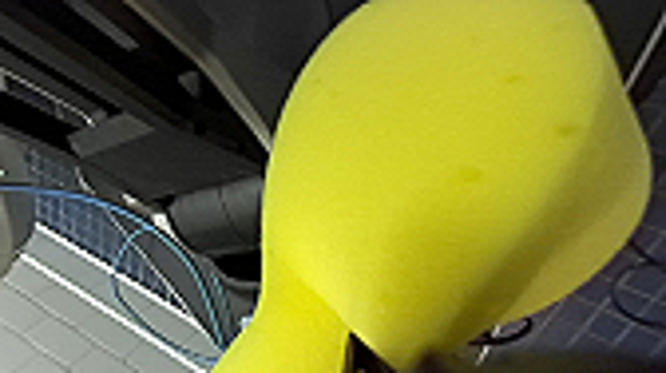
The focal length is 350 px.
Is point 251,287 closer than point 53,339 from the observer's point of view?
Yes

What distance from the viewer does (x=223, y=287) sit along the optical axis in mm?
426

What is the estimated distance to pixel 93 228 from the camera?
100.3 cm

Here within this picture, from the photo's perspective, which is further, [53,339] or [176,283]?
[53,339]

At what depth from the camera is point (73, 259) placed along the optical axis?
3.330ft

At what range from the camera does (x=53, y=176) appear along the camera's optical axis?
99.3 cm

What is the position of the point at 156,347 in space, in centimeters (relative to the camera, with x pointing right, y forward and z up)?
(-42.3, 87.3, -40.0)

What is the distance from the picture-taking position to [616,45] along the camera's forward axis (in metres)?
0.24

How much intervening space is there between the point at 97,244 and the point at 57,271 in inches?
4.66

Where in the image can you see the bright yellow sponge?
(445, 180)

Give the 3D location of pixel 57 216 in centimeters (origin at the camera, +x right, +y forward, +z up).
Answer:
(-81.0, 104.7, -8.1)

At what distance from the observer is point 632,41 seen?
23.7 cm

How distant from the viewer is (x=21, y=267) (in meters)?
0.96

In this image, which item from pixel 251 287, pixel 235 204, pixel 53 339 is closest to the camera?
pixel 235 204

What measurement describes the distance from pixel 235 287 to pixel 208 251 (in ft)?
0.34

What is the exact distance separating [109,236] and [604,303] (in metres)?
1.19

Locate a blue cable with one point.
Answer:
(148, 224)

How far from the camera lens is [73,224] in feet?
3.39

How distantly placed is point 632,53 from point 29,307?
122.3cm
